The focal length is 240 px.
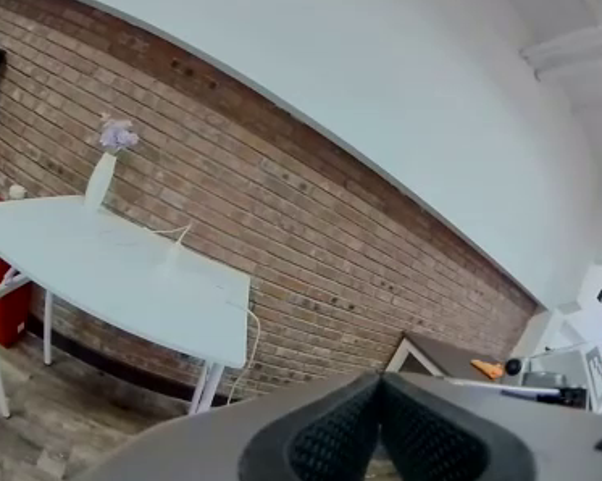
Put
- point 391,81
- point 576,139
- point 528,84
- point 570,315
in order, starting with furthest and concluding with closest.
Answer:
1. point 570,315
2. point 576,139
3. point 528,84
4. point 391,81

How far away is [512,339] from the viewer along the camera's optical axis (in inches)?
66.15

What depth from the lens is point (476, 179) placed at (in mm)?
1087

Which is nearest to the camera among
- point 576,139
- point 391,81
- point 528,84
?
point 391,81

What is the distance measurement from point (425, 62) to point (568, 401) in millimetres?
1357

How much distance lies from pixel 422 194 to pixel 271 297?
86.1cm

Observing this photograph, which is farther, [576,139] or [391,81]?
[576,139]

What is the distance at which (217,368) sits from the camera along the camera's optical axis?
64.6cm

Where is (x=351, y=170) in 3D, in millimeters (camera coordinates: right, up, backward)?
(223, 332, -1112)

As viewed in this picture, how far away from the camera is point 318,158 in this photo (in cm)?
107.9

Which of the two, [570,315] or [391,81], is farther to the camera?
[570,315]

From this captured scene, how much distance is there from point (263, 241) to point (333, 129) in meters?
0.55

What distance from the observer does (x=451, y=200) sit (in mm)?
1079

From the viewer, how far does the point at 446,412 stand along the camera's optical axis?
0.06 m

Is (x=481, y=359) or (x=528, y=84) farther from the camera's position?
(x=481, y=359)

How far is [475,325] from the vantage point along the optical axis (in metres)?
1.49

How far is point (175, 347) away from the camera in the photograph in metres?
0.49

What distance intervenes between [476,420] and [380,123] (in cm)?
109.5

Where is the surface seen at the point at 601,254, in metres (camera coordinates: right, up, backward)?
(3.105, -0.109, -1.325)

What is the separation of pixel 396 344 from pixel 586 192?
8.389 ft

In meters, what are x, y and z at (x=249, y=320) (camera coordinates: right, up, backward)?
(-0.254, -0.372, -1.163)

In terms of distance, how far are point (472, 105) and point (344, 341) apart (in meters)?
1.50

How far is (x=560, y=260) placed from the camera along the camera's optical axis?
4.648 ft
